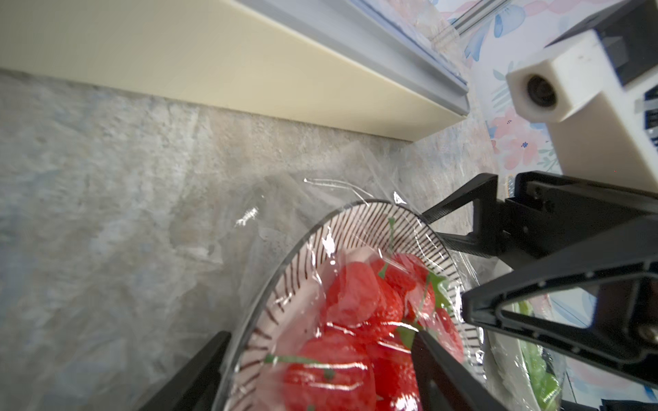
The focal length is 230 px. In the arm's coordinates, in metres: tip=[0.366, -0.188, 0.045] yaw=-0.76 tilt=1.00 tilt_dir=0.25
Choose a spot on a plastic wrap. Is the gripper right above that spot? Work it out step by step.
Plastic wrap: at (368, 280)
Spot straight below the gripper: (322, 338)
Error right in the picture ≈ 0.027 m
Error up in the picture ≈ 0.023 m
Picture right, in the arm's axes = (cos(yaw), sin(yaw)) = (cos(-0.76), sin(-0.76)) = (0.725, -0.689)
Picture up, in the arm's axes = (-sin(yaw), cos(yaw)) = (0.689, 0.725)
Move = error right * picture right + error up * picture up = 0.027 * (0.725, -0.689) + 0.023 * (0.689, 0.725) = (0.035, -0.002) m
Target = tip + move = (0.366, -0.188) + (0.035, -0.002) = (0.401, -0.190) m
Length of the move = sqrt(0.035^2 + (-0.002)^2) = 0.035 m
Lined up (within 0.02 m)? 0.035 >= 0.02, so no
